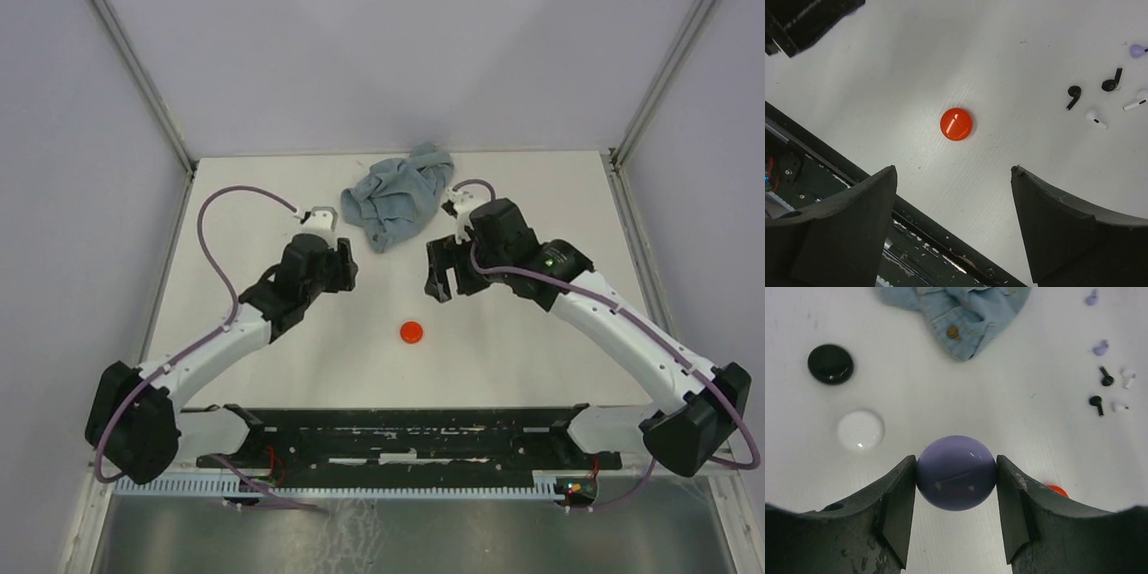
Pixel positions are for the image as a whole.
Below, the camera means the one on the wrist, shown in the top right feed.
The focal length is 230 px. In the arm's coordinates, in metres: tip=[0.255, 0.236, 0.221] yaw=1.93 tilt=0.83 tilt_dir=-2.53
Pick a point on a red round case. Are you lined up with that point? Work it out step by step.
Red round case: at (956, 124)
Where the gripper would land, going straight down: (991, 143)
Gap right in the picture ≈ -0.049 m
Gap up in the picture ≈ 0.030 m
Picture right, in the arm's axes = (cos(yaw), sin(yaw)) = (cos(1.93), sin(1.93)) = (-0.352, 0.936)
Picture up, in the arm's axes = (-sin(yaw), cos(yaw)) = (-0.936, -0.352)
Move = gap right × picture right + gap up × picture up = -0.049 × (-0.352, 0.936) + 0.030 × (-0.936, -0.352) = (-0.011, -0.056) m
New position = tip + move = (0.255, 0.236) + (-0.011, -0.056) = (0.244, 0.180) m
Distance to move = √((-0.011)² + (-0.056)²) = 0.057 m
Lined up (within 0.02 m)? 0.057 ≥ 0.02, so no
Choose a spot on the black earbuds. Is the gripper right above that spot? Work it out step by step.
Black earbuds: at (1073, 95)
Where the gripper would land, going straight down: (991, 143)
Gap right in the picture ≈ 0.109 m
Gap up in the picture ≈ 0.067 m
Picture right, in the arm's axes = (cos(yaw), sin(yaw)) = (cos(1.93), sin(1.93)) = (-0.352, 0.936)
Picture up, in the arm's axes = (-sin(yaw), cos(yaw)) = (-0.936, -0.352)
Move = gap right × picture right + gap up × picture up = 0.109 × (-0.352, 0.936) + 0.067 × (-0.936, -0.352) = (-0.101, 0.078) m
New position = tip + move = (0.255, 0.236) + (-0.101, 0.078) = (0.154, 0.314) m
Distance to move = √((-0.101)² + 0.078²) = 0.128 m
Lined up (within 0.02 m)? 0.128 ≥ 0.02, so no
